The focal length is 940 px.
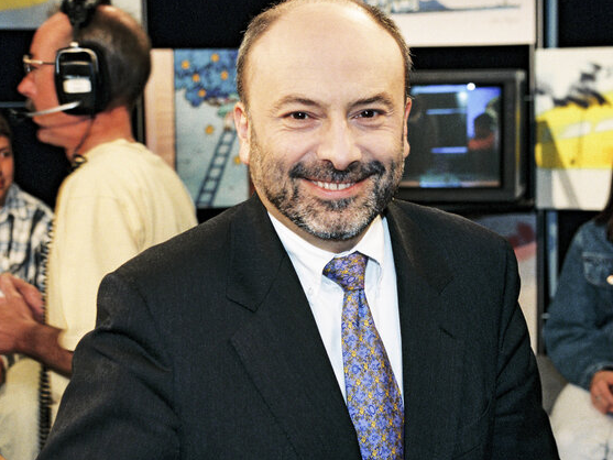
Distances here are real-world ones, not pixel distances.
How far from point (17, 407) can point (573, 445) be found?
1815 mm

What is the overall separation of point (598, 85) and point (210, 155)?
5.20 feet

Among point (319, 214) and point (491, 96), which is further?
point (491, 96)

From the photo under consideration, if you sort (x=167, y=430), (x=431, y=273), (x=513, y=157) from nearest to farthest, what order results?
(x=167, y=430)
(x=431, y=273)
(x=513, y=157)

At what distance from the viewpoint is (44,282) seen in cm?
226

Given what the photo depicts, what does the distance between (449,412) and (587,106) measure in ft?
9.04

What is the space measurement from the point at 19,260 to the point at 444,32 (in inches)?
75.4

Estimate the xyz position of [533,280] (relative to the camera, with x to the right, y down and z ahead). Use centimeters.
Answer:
(93, 21, 386)

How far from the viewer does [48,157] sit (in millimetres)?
4271

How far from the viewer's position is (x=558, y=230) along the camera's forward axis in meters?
4.05

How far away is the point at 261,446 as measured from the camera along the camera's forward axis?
1173 millimetres

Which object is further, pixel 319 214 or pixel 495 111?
pixel 495 111

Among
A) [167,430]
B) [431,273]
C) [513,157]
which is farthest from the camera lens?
[513,157]

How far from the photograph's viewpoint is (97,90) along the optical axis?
215 cm

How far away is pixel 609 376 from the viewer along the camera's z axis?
2966mm

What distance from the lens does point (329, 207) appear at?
49.8 inches

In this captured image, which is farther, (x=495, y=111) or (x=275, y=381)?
(x=495, y=111)

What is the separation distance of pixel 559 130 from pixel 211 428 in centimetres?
296

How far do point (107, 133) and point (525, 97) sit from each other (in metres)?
2.20

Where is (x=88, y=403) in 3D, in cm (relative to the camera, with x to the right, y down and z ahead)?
(-27, 21, 114)

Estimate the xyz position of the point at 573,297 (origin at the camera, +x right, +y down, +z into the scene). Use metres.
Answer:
(0.90, 0.23, 3.16)

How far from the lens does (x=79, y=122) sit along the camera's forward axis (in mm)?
2227

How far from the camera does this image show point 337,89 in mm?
1219
